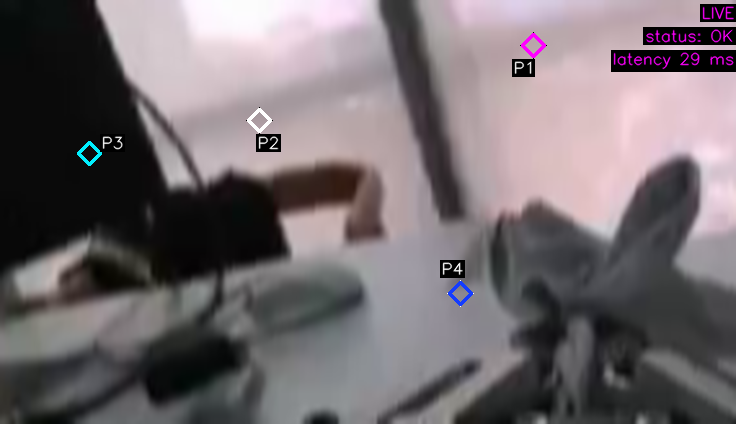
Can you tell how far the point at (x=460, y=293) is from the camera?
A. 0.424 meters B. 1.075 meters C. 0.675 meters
C
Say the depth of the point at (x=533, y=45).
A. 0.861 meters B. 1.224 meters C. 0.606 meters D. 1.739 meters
D
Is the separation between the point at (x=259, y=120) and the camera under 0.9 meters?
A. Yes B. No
B
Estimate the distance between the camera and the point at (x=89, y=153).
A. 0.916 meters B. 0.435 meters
A
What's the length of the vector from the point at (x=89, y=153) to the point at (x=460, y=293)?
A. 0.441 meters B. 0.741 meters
A
